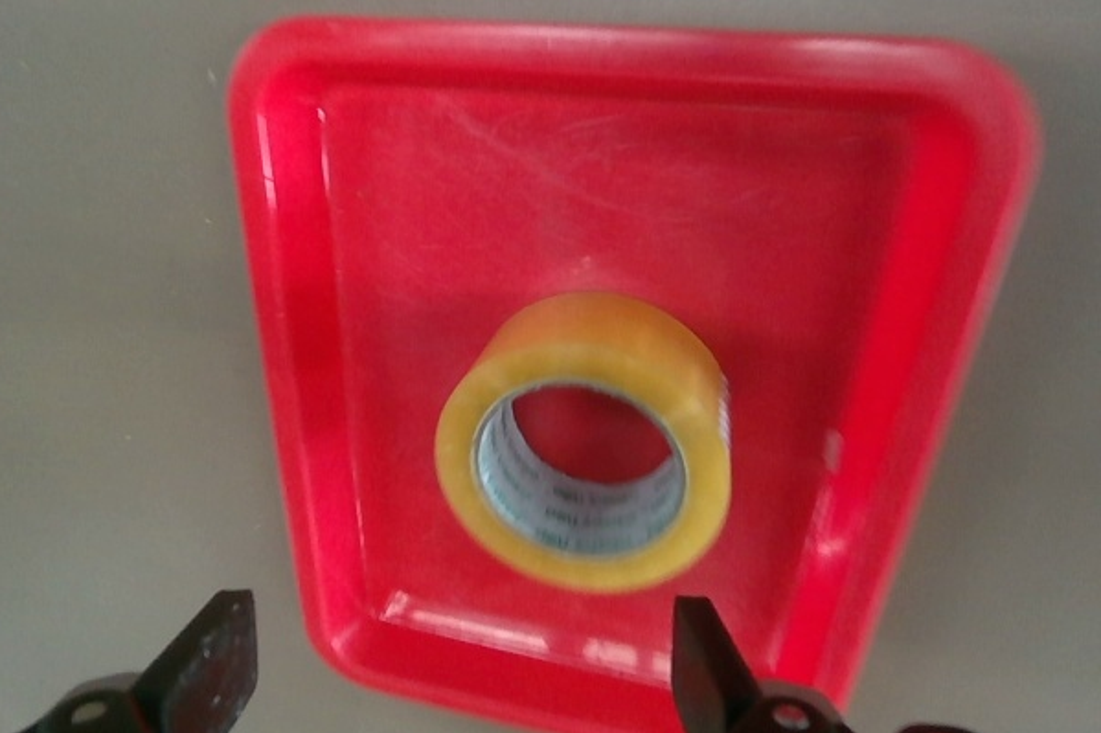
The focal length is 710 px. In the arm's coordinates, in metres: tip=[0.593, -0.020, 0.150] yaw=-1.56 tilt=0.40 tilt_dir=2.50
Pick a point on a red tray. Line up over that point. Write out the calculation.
Red tray: pixel (809, 195)
Where the gripper would land: (577, 347)
Gap right in the image ≈ 0.082 m
Gap up in the image ≈ 0.067 m
Image right, in the arm's axes = (cos(yaw), sin(yaw)) = (cos(-1.56), sin(-1.56)) = (0.011, -1.000)
Image up, in the arm's axes = (-sin(yaw), cos(yaw)) = (1.000, 0.011)
Move = gap right * image right + gap up * image up = 0.082 * (0.011, -1.000) + 0.067 * (1.000, 0.011) = (0.068, -0.081) m
New position = tip + move = (0.593, -0.020) + (0.068, -0.081) = (0.661, -0.101) m
Length of the move = sqrt(0.068^2 + (-0.081)^2) = 0.106 m
Lined up before the move (within 0.02 m)? 0.106 >= 0.02, so no
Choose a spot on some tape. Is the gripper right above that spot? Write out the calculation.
Tape: pixel (572, 533)
Where the gripper would land: (577, 347)
Gap right in the image ≈ 0.005 m
Gap up in the image ≈ -0.070 m
Image right, in the arm's axes = (cos(yaw), sin(yaw)) = (cos(-1.56), sin(-1.56)) = (0.011, -1.000)
Image up, in the arm's axes = (-sin(yaw), cos(yaw)) = (1.000, 0.011)
Move = gap right * image right + gap up * image up = 0.005 * (0.011, -1.000) + (-0.070) * (1.000, 0.011) = (-0.070, -0.006) m
New position = tip + move = (0.593, -0.020) + (-0.070, -0.006) = (0.523, -0.026) m
Length of the move = sqrt((-0.070)^2 + (-0.006)^2) = 0.070 m
Lined up (within 0.02 m)? 0.070 >= 0.02, so no
